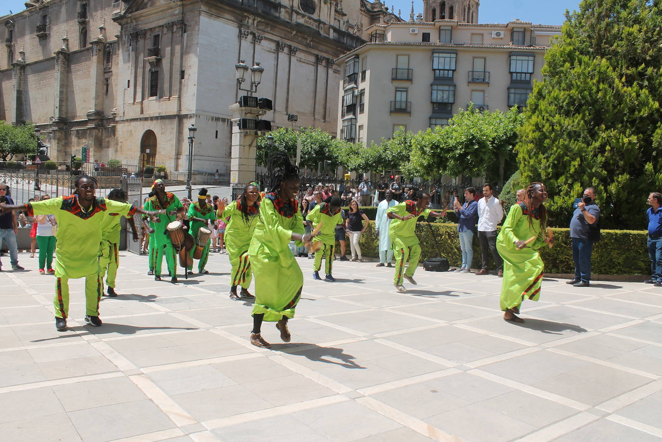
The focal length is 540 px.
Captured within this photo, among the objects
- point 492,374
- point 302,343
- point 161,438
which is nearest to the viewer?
point 161,438

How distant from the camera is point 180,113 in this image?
44219mm

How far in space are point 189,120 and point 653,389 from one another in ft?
140

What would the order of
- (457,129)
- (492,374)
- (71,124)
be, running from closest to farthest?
(492,374) → (457,129) → (71,124)

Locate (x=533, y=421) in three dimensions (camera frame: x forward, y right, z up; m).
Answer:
(3.94, 1.47, -1.46)

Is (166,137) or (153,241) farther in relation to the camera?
(166,137)

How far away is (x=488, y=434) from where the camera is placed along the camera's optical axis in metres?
3.71

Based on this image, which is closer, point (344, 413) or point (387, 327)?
point (344, 413)

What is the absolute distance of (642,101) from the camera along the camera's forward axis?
1211 centimetres

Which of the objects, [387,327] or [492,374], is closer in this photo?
[492,374]

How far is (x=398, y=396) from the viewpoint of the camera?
436 centimetres

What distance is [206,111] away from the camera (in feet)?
144

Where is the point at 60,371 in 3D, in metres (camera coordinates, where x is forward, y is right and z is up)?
(4.70, -2.35, -1.31)

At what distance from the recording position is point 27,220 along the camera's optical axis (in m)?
16.4

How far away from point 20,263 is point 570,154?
1351cm

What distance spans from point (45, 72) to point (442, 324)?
69865 millimetres

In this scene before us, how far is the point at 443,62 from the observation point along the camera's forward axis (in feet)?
139

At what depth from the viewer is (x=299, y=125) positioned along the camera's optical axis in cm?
5062

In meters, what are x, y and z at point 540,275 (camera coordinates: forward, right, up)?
(6.98, 2.71, -0.70)

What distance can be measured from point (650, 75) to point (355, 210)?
7.58 meters

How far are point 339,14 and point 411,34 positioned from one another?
13.5 m

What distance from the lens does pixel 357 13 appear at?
61.5m

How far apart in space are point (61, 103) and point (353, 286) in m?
59.8
